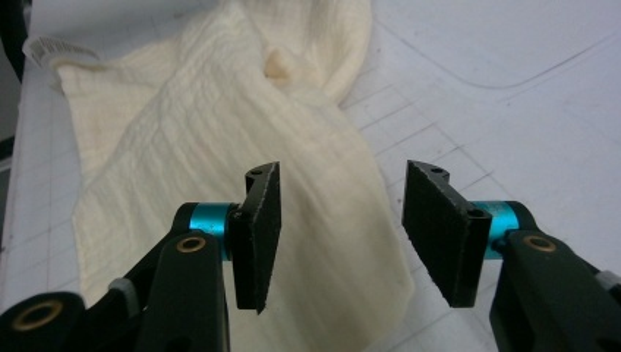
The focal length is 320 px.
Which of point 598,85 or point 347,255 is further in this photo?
point 598,85

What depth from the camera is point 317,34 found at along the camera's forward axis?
216 mm

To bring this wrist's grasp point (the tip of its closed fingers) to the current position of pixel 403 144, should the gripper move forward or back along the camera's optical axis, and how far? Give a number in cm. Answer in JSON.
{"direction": "forward", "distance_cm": 5.4}

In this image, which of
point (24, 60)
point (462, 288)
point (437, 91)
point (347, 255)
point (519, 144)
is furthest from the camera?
point (24, 60)

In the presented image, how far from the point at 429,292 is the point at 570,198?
7.5 cm

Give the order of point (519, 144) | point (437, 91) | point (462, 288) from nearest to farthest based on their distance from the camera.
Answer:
point (462, 288) < point (519, 144) < point (437, 91)

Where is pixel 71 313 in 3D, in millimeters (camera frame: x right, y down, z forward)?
(-38, 22, 50)

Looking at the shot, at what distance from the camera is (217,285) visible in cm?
5.6

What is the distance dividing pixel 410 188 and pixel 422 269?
3.5 cm

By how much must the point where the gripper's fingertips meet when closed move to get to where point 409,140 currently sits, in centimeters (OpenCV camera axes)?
(4.3, -2.5, 5.5)

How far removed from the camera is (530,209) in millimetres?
136

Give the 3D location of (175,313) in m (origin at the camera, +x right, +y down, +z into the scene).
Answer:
(-0.021, 0.022, 0.050)

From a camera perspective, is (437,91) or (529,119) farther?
(437,91)

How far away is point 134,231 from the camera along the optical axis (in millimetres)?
165

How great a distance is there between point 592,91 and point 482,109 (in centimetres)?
5.5

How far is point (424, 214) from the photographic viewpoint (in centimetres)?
9.0

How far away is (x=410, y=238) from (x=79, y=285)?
15.7 cm

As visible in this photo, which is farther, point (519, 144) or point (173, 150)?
point (173, 150)

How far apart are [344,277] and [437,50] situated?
0.545ft

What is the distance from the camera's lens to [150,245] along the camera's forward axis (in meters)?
0.157

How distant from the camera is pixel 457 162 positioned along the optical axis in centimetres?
15.5

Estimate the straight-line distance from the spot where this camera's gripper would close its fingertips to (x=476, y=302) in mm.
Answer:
69

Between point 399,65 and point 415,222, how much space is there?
13.6cm

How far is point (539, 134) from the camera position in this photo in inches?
6.13

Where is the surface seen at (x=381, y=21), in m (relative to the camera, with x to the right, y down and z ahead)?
(0.052, -0.112, 0.230)

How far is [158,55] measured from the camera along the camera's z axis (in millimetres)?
255

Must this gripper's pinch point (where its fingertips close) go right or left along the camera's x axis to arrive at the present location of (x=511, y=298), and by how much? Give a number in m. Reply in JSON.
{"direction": "right", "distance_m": 0.032}
